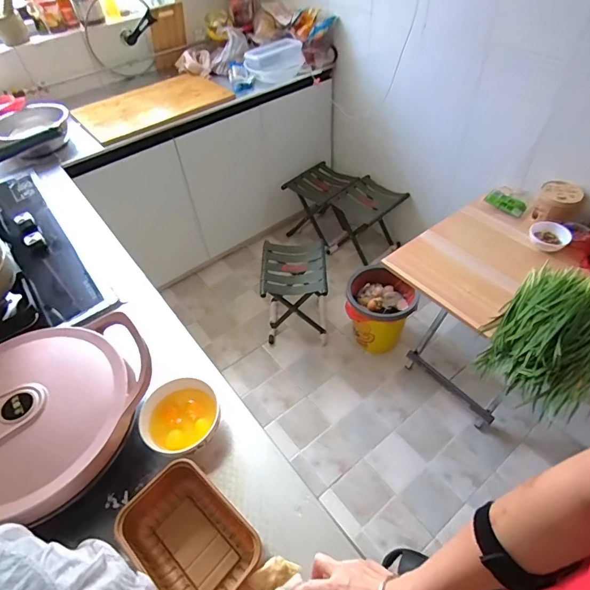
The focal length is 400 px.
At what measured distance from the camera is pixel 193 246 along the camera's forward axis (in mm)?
2124

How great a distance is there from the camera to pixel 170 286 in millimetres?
2115

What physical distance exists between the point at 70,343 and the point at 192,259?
148.0 cm

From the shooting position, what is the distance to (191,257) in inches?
84.79

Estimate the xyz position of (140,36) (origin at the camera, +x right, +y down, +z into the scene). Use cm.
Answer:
(-70.1, -117.3, 180.9)

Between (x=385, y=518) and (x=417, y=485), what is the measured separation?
16.5 cm

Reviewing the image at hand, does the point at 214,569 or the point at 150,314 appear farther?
the point at 150,314

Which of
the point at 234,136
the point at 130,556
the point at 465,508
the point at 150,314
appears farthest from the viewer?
the point at 234,136

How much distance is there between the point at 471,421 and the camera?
157.4cm

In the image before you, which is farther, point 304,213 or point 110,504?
point 304,213

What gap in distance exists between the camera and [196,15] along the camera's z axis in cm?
193.3

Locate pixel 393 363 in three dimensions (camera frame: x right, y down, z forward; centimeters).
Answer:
(45.3, 31.4, 182.7)

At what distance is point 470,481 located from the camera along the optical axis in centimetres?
140.6

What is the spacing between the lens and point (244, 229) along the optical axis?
223.0cm

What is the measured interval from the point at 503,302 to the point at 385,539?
2.832 ft

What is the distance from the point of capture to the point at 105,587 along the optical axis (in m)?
0.381

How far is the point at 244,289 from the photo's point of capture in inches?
86.27

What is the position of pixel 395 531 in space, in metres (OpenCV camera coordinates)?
(0.339, 0.796, 1.344)

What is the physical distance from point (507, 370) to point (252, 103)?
1.510 meters

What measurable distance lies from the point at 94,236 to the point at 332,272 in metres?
1.394

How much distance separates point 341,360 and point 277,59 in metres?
1.338

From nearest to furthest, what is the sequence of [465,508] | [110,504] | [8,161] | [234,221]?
1. [110,504]
2. [465,508]
3. [8,161]
4. [234,221]

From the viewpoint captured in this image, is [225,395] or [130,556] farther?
[225,395]
